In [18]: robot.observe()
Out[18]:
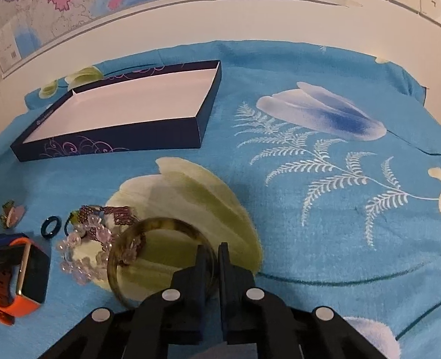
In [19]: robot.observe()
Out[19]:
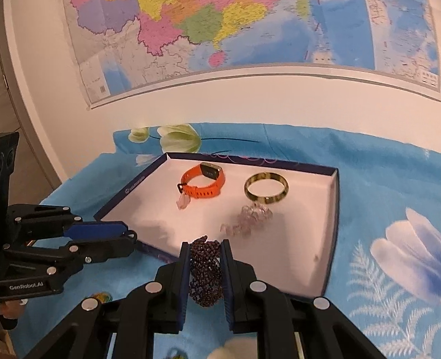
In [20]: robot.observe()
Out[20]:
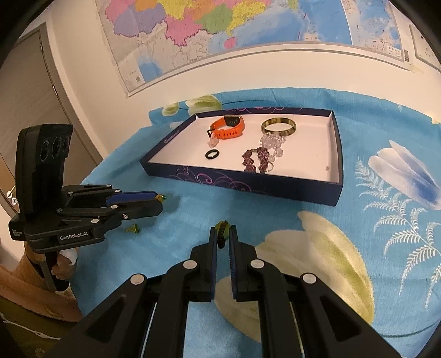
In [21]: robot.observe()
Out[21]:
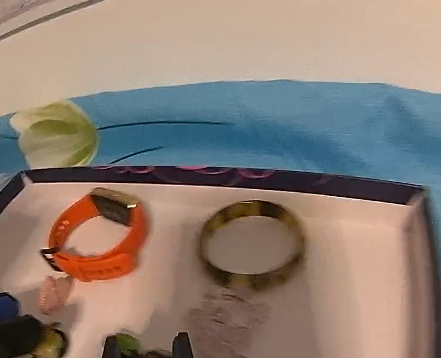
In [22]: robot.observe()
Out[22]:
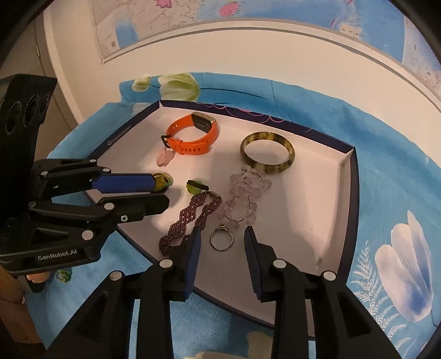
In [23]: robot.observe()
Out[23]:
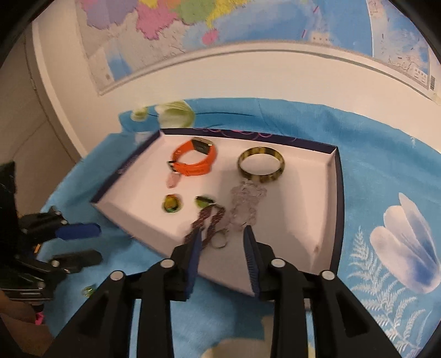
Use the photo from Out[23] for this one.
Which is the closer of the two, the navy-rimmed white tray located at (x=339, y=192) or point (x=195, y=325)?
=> Checking the navy-rimmed white tray located at (x=339, y=192) against point (x=195, y=325), the one with less depth is point (x=195, y=325).
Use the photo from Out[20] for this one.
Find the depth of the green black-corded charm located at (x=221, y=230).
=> The green black-corded charm located at (x=221, y=230) lies at roughly 0.124 m from the camera.
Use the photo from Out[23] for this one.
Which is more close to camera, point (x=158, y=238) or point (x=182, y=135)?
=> When point (x=158, y=238) and point (x=182, y=135) are compared by distance to the camera, the closer is point (x=158, y=238).
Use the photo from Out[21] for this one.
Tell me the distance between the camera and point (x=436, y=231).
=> The camera is separated from point (x=436, y=231) by 0.152 m.
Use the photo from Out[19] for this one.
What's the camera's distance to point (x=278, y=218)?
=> Point (x=278, y=218) has a depth from the camera of 0.240 m.
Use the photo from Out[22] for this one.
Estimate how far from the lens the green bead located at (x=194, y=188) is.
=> Looking through the camera, the green bead located at (x=194, y=188) is about 0.155 m away.
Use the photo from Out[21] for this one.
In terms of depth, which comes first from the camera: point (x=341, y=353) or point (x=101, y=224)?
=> When point (x=341, y=353) and point (x=101, y=224) are compared by distance to the camera, the closer is point (x=341, y=353).
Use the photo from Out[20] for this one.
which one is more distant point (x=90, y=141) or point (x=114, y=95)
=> Of point (x=90, y=141) and point (x=114, y=95), the more distant from the viewpoint is point (x=90, y=141).
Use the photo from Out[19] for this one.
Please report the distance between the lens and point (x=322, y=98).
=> The scene depth at point (x=322, y=98) is 0.303 m.
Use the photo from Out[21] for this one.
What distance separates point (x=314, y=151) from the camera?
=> From the lens, point (x=314, y=151) is about 0.271 m away.
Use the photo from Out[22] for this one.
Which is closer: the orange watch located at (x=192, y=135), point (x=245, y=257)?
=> In the comparison between the orange watch located at (x=192, y=135) and point (x=245, y=257), the closer to the camera is point (x=245, y=257).
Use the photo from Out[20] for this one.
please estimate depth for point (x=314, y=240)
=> The distance from the camera to point (x=314, y=240) is 0.127 m.
